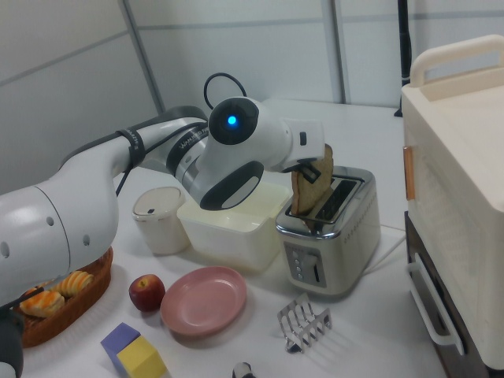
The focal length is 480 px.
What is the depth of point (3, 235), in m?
0.480
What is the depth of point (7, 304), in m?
0.497
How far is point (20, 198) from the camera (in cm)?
51.3
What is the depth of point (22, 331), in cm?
49.5
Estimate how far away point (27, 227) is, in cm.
49.3
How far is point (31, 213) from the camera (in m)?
0.502
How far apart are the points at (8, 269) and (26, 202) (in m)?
0.072
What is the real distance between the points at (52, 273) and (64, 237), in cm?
4.4
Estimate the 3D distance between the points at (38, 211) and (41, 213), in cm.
0.4
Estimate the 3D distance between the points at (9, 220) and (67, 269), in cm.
8.5
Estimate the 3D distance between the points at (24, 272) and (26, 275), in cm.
0.5
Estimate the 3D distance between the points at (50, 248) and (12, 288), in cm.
5.4
